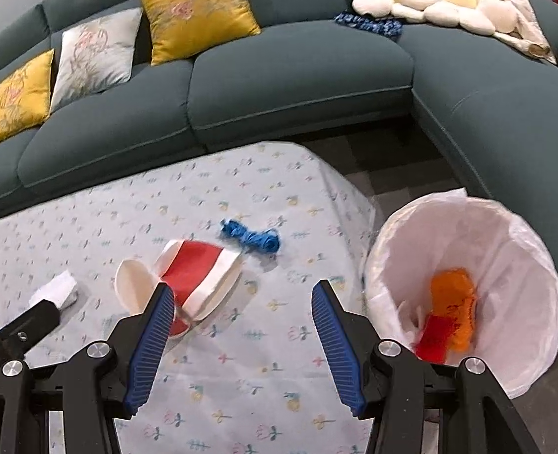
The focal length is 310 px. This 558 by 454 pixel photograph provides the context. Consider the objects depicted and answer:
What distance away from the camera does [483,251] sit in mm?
372

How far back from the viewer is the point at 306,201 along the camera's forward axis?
1.354 ft

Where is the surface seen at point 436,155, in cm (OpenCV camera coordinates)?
(60.6, -25.9, 104.3)

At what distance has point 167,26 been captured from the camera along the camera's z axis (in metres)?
0.93

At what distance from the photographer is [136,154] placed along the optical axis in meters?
0.84

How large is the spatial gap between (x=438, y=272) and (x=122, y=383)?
1.575ft

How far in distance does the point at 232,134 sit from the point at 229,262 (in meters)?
0.60

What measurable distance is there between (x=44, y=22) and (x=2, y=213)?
978 mm

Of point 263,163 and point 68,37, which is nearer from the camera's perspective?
point 263,163

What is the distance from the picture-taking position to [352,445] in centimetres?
22.6

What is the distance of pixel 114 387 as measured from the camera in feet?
0.23

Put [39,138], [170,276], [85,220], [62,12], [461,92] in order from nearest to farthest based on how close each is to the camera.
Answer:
[170,276] < [85,220] < [461,92] < [39,138] < [62,12]

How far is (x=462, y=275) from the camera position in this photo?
1.358ft

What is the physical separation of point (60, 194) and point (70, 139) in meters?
0.21

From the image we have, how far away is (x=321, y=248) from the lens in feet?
1.20

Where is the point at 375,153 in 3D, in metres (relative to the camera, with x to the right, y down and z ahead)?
(0.365, -0.269, 1.092)

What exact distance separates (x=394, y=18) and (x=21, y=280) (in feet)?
4.63

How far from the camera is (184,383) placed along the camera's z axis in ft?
0.93

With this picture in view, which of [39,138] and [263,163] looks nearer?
[263,163]

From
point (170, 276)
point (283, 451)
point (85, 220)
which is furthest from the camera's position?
point (85, 220)

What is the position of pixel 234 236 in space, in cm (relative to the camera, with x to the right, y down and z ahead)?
(-5.5, 1.3, 38.3)

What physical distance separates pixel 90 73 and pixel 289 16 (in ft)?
2.70

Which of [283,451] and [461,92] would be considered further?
[461,92]
